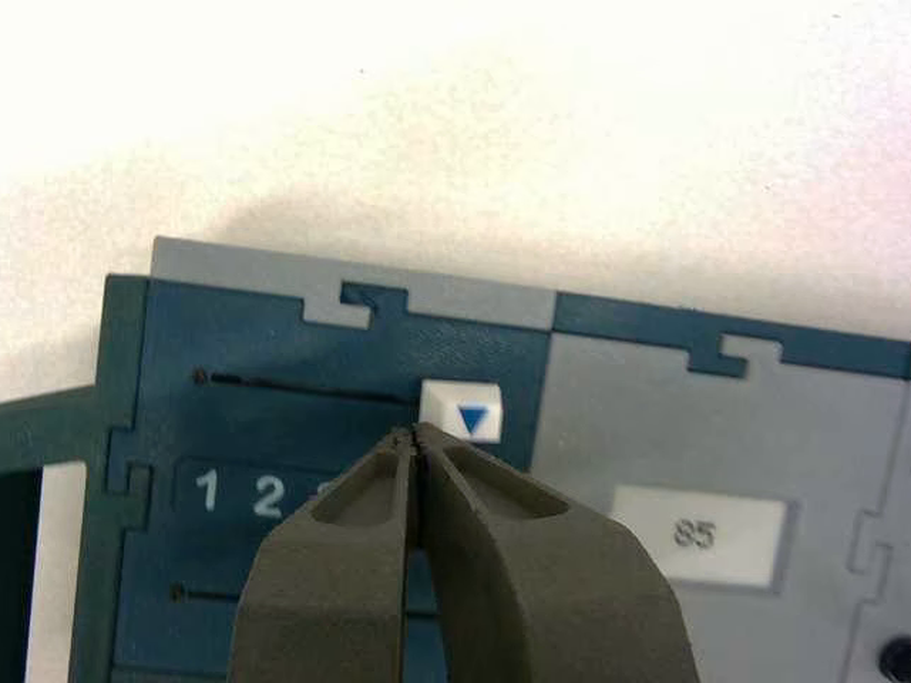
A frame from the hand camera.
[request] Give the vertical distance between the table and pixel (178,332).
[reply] 8.7 cm.
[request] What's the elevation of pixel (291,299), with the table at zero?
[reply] 8.7 cm.
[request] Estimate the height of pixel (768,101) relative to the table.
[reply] 0.0 cm.
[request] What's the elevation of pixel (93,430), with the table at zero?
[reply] 8.7 cm.
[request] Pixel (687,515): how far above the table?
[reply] 8.7 cm.
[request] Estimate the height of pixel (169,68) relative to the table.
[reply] 0.0 cm.
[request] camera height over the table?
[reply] 23.7 cm.
